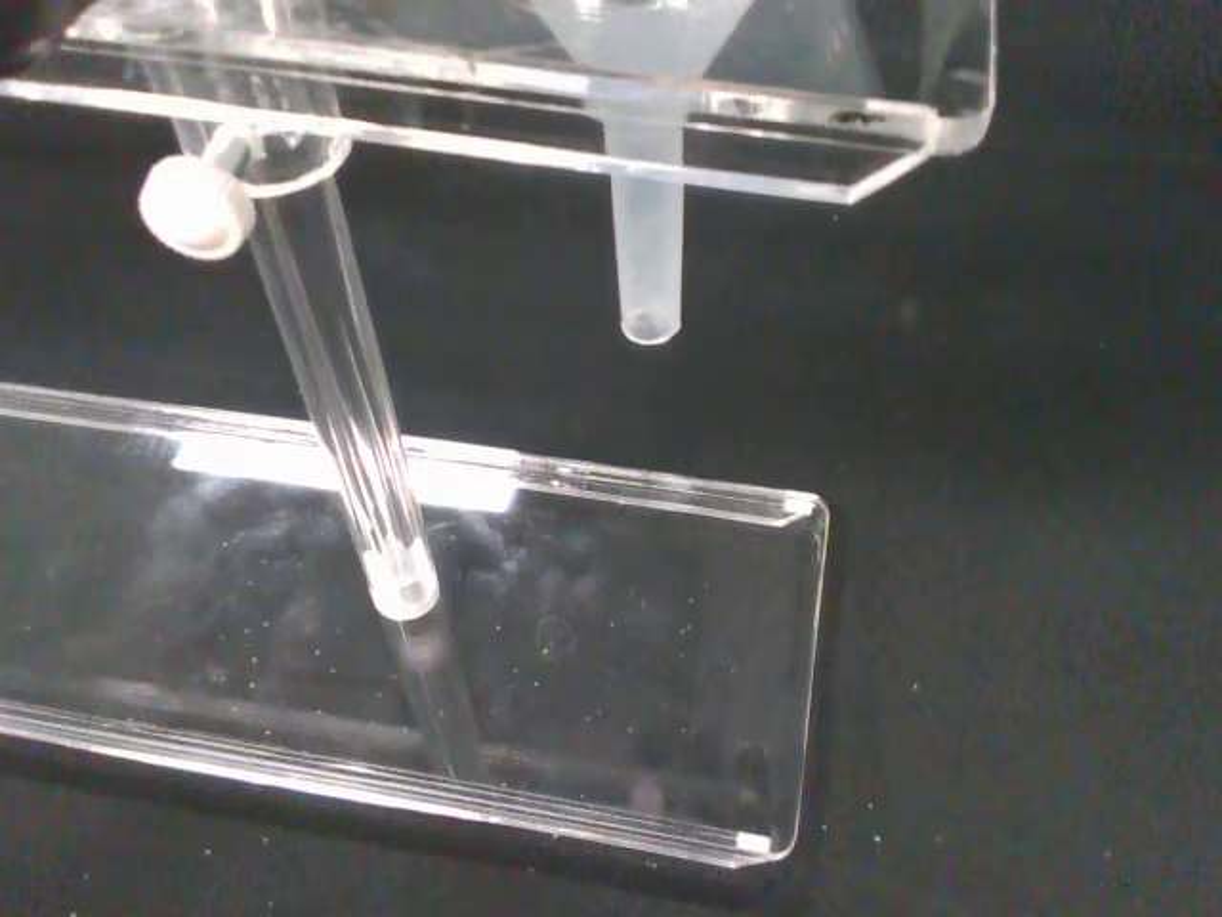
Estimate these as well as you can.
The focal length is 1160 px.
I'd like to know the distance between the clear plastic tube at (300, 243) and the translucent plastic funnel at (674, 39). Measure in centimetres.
The 3D distance between the clear plastic tube at (300, 243) and the translucent plastic funnel at (674, 39) comes to 8.7 centimeters.

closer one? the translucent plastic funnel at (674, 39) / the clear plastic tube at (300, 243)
Comparing how far the translucent plastic funnel at (674, 39) and the clear plastic tube at (300, 243) are from the camera, the nearer is the translucent plastic funnel.

